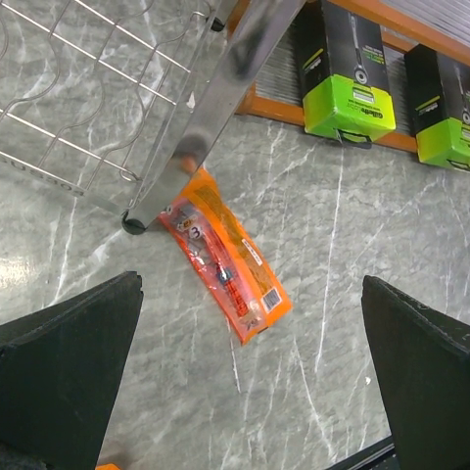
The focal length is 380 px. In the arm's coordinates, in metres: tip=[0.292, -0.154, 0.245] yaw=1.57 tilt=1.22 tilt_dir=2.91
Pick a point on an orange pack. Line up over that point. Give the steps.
Orange pack: at (210, 234)
Where the gripper would land: (125, 315)
Gap right in the picture ≈ 0.067 m
Gap up in the picture ≈ 0.079 m
Picture right, in the arm's axes = (cos(yaw), sin(yaw)) = (cos(1.57), sin(1.57)) = (0.001, 1.000)
Picture up, in the arm's axes = (-sin(yaw), cos(yaw)) = (-1.000, 0.001)
Move = gap right · picture right + gap up · picture up = 0.067 · (0.001, 1.000) + 0.079 · (-1.000, 0.001) = (-0.079, 0.067) m
New position = tip + move = (0.292, -0.154) + (-0.079, 0.067) = (0.213, -0.087) m
Distance to move = √((-0.079)² + 0.067²) = 0.104 m
Lined up already (within 0.02 m)? 0.104 ≥ 0.02, so no
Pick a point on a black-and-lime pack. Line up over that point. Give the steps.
Black-and-lime pack: at (344, 82)
Where the gripper would land: (125, 315)
Gap right in the picture ≈ 0.191 m
Gap up in the picture ≈ 0.261 m
Picture right, in the arm's axes = (cos(yaw), sin(yaw)) = (cos(1.57), sin(1.57)) = (0.001, 1.000)
Picture up, in the arm's axes = (-sin(yaw), cos(yaw)) = (-1.000, 0.001)
Move = gap right · picture right + gap up · picture up = 0.191 · (0.001, 1.000) + 0.261 · (-1.000, 0.001) = (-0.261, 0.191) m
New position = tip + move = (0.292, -0.154) + (-0.261, 0.191) = (0.031, 0.037) m
Distance to move = √((-0.261)² + 0.191²) = 0.323 m
Lined up already (within 0.02 m)? 0.323 ≥ 0.02, so no
